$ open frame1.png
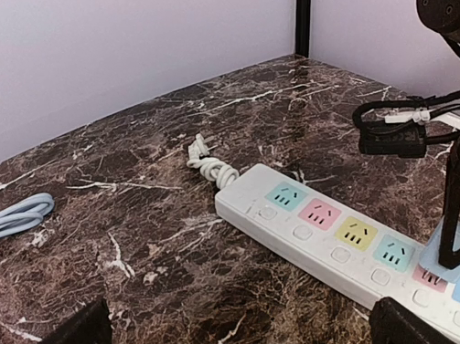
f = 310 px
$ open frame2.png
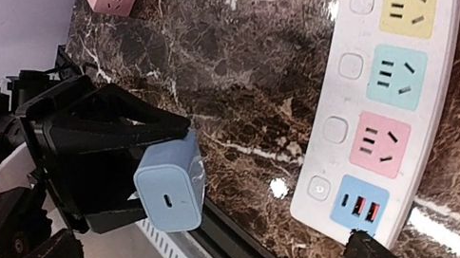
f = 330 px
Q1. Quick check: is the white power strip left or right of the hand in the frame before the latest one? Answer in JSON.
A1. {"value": "right"}

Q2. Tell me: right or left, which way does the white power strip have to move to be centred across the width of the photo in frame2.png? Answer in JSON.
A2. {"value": "left"}

